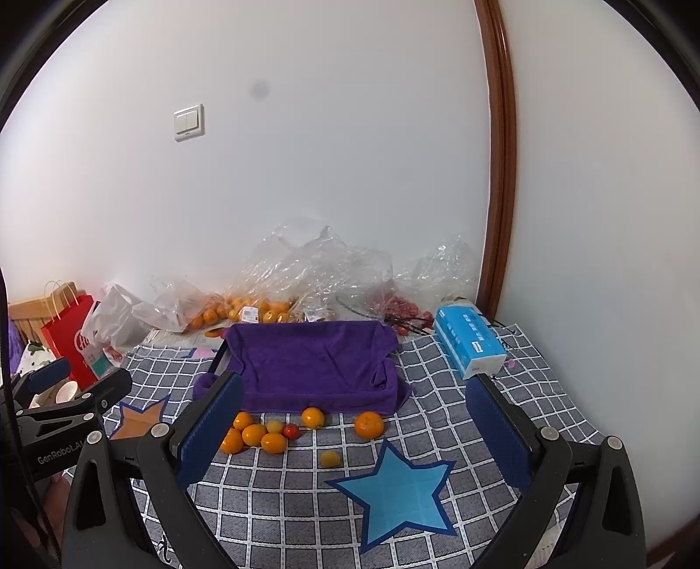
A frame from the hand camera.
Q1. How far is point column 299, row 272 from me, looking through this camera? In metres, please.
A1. 0.62 metres

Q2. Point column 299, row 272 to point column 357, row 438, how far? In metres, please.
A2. 0.40 metres

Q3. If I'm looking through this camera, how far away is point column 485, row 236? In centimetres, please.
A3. 69 centimetres

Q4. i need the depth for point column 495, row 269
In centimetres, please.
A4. 69 centimetres

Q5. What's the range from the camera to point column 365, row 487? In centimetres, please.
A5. 28 centimetres

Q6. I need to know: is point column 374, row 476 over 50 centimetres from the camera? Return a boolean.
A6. False

